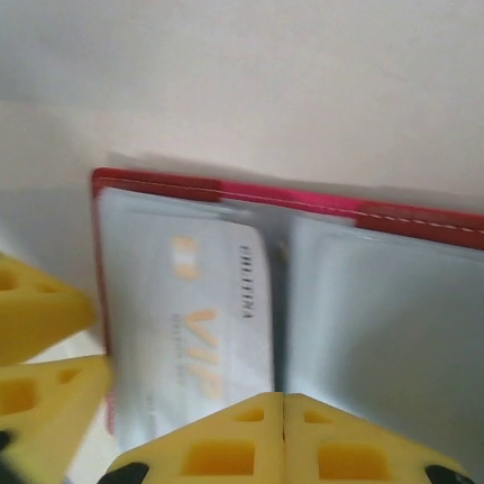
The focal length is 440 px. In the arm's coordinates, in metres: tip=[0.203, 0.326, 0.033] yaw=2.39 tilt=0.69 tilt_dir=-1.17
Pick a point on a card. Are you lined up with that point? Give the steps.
Card: pixel (202, 325)
Spot straight below the gripper: (327, 385)
Error right in the picture ≈ -0.036 m
Error up in the picture ≈ 0.009 m
Picture right, in the arm's axes = (cos(yaw), sin(yaw)) = (cos(2.39), sin(2.39)) = (-0.731, 0.683)
Picture up, in the arm's axes = (-sin(yaw), cos(yaw)) = (-0.683, -0.731)
Move = error right × picture right + error up × picture up = -0.036 × (-0.731, 0.683) + 0.009 × (-0.683, -0.731) = (0.020, -0.031) m
Target = tip + move = (0.203, 0.326) + (0.020, -0.031) = (0.223, 0.295) m
Length of the move = √(0.020² + (-0.031)²) = 0.037 m
Lined up (within 0.02 m)? 0.037 ≥ 0.02, so no
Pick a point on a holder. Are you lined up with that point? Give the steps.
Holder: pixel (462, 226)
Spot straight below the gripper: (327, 385)
Error right in the picture ≈ 0.028 m
Error up in the picture ≈ 0.041 m
Picture right, in the arm's axes = (cos(yaw), sin(yaw)) = (cos(2.39), sin(2.39)) = (-0.731, 0.683)
Picture up, in the arm's axes = (-sin(yaw), cos(yaw)) = (-0.683, -0.731)
Move = error right × picture right + error up × picture up = 0.028 × (-0.731, 0.683) + 0.041 × (-0.683, -0.731) = (-0.048, -0.011) m
Target = tip + move = (0.203, 0.326) + (-0.048, -0.011) = (0.155, 0.315) m
Length of the move = √((-0.048)² + (-0.011)²) = 0.049 m
Lined up (within 0.02 m)? 0.049 ≥ 0.02, so no
